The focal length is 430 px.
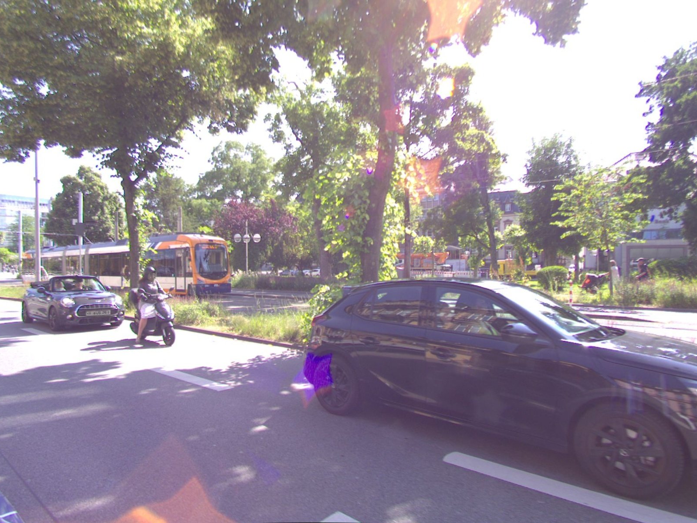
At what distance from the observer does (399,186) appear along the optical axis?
8.77 metres

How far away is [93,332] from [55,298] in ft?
4.37

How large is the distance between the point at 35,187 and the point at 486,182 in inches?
1590

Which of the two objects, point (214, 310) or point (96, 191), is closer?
point (214, 310)

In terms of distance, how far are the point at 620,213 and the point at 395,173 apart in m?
12.9

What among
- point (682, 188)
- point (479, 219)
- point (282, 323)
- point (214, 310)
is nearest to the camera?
point (282, 323)

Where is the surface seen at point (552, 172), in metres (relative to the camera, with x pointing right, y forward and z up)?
(17.57, 38.89, 7.46)

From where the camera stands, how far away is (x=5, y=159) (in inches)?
516

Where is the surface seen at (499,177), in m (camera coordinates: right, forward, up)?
(16.56, 49.07, 8.97)

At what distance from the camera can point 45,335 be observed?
9.84 meters

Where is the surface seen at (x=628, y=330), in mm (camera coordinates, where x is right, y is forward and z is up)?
(2394, 3913, -575)

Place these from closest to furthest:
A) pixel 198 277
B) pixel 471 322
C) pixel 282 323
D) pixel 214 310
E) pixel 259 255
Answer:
pixel 471 322
pixel 282 323
pixel 214 310
pixel 198 277
pixel 259 255

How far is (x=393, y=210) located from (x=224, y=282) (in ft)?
48.9

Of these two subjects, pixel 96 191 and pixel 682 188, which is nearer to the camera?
pixel 682 188

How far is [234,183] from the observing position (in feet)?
218

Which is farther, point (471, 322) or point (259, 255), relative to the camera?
point (259, 255)

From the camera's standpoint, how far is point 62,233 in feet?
179

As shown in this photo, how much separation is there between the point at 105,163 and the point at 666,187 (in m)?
28.3

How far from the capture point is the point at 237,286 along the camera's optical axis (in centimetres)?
2935

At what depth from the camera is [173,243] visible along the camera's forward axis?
21.9 m

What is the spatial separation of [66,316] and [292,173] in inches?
810

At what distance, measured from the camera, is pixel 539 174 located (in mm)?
41530

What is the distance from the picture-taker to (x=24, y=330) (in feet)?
34.4
